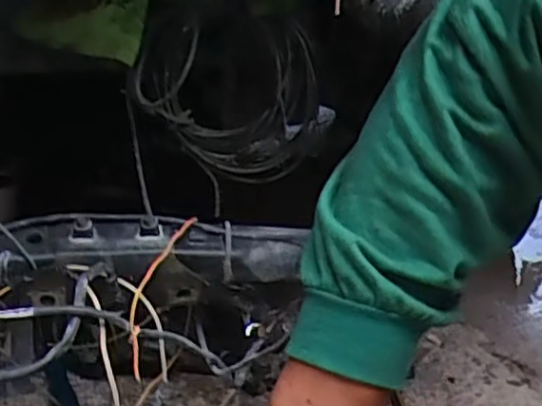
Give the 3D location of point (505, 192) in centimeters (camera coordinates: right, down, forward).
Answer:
(12.1, -0.5, 35.0)

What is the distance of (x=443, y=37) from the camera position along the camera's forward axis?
334mm

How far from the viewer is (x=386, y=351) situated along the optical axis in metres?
0.35

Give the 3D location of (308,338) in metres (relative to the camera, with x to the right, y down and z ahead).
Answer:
(0.020, 0.071, 0.356)

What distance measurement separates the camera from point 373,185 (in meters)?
0.35

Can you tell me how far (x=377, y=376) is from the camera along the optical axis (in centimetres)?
34.9

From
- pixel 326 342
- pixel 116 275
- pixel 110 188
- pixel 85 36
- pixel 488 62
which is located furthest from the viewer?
pixel 110 188

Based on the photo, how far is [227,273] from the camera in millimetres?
441

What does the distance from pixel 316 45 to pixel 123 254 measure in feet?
0.88

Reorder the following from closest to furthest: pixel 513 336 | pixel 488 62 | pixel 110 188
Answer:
pixel 488 62 → pixel 513 336 → pixel 110 188

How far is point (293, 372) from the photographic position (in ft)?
1.18

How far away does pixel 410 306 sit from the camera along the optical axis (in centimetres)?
34.1

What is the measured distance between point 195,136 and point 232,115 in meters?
0.10

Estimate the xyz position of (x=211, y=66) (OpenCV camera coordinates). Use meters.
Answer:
(-0.055, -0.127, 0.622)

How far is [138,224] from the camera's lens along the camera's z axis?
44.0 centimetres

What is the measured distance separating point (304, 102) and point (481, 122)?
255 mm

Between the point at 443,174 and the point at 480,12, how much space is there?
78 millimetres

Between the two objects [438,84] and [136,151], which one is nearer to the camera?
[438,84]

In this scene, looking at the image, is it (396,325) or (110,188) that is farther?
(110,188)

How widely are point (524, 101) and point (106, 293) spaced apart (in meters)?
0.27

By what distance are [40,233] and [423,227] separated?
0.25 m

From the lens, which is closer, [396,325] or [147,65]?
[396,325]

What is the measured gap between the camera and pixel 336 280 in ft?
1.15
